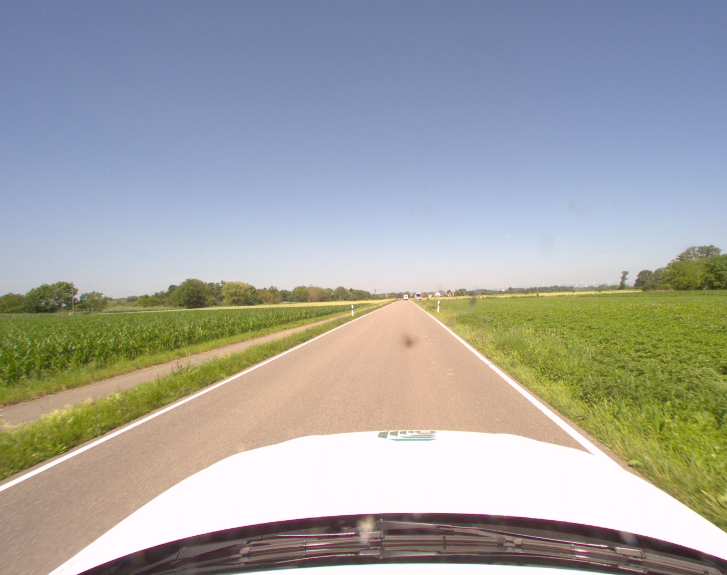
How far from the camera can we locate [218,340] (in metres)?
17.0

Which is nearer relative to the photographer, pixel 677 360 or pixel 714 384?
pixel 714 384

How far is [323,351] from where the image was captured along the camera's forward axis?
10.8m

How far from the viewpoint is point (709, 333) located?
10680mm

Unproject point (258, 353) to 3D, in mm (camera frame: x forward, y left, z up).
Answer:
(10409, 2868, -1837)

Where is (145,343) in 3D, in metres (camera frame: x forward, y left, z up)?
(13.35, 7.45, -1.93)

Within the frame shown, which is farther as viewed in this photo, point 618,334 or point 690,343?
point 618,334

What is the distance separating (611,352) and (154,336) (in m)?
15.7

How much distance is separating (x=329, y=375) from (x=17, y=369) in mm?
7772

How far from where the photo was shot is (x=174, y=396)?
21.3ft

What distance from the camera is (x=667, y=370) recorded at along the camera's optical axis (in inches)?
223

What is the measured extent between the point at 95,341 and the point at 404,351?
1027 cm

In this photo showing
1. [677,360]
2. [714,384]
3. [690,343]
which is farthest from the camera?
[690,343]

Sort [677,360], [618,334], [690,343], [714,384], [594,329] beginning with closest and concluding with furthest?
1. [714,384]
2. [677,360]
3. [690,343]
4. [618,334]
5. [594,329]

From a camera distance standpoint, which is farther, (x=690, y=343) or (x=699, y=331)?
(x=699, y=331)

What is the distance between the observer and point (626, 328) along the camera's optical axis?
463 inches

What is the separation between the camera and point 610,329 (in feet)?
39.9

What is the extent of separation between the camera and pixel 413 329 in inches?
614

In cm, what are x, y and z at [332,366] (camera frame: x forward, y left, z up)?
(816, 64, -174)

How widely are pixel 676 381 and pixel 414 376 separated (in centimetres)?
397

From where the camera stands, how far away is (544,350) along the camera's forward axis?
26.3ft

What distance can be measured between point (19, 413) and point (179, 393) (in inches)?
118

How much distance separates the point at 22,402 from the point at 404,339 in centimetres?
925
